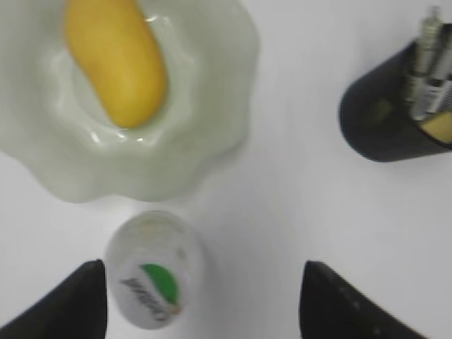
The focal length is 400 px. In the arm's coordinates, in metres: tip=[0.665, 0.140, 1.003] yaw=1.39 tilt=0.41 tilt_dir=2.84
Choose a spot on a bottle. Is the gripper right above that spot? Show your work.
Bottle: pixel (155, 259)
Going straight down, the gripper lands at: (193, 267)
Offset right in the image: about -0.016 m
Offset up in the image: about 0.004 m
Image right, in the arm's axes = (cos(yaw), sin(yaw)) = (cos(1.39), sin(1.39)) = (0.180, 0.984)
Image up, in the arm's axes = (-sin(yaw), cos(yaw)) = (-0.984, 0.180)
Move = offset right * image right + offset up * image up = -0.016 * (0.180, 0.984) + 0.004 * (-0.984, 0.180) = (-0.007, -0.015) m
Goal = tip + move = (0.665, 0.140) + (-0.007, -0.015) = (0.658, 0.125) m
Length of the move = sqrt((-0.007)^2 + (-0.015)^2) = 0.017 m
Lined up (within 0.02 m)? 0.017 < 0.02, so yes
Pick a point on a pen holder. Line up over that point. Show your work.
Pen holder: pixel (378, 128)
Going straight down, the gripper lands at: (193, 267)
Offset right in the image: about 0.143 m
Offset up in the image: about 0.084 m
Image right, in the arm's axes = (cos(yaw), sin(yaw)) = (cos(1.39), sin(1.39)) = (0.180, 0.984)
Image up, in the arm's axes = (-sin(yaw), cos(yaw)) = (-0.984, 0.180)
Move = offset right * image right + offset up * image up = 0.143 * (0.180, 0.984) + 0.084 * (-0.984, 0.180) = (-0.057, 0.156) m
Goal = tip + move = (0.665, 0.140) + (-0.057, 0.156) = (0.608, 0.296) m
Length of the move = sqrt((-0.057)^2 + 0.156^2) = 0.166 m
Lined up already (within 0.02 m)? 0.166 >= 0.02, so no
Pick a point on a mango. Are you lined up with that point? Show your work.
Mango: pixel (110, 41)
Going straight down, the gripper lands at: (193, 267)
Offset right in the image: about -0.055 m
Offset up in the image: about 0.144 m
Image right, in the arm's axes = (cos(yaw), sin(yaw)) = (cos(1.39), sin(1.39)) = (0.180, 0.984)
Image up, in the arm's axes = (-sin(yaw), cos(yaw)) = (-0.984, 0.180)
Move = offset right * image right + offset up * image up = -0.055 * (0.180, 0.984) + 0.144 * (-0.984, 0.180) = (-0.152, -0.028) m
Goal = tip + move = (0.665, 0.140) + (-0.152, -0.028) = (0.513, 0.112) m
Length of the move = sqrt((-0.152)^2 + (-0.028)^2) = 0.155 m
Lined up (within 0.02 m)? 0.155 >= 0.02, so no
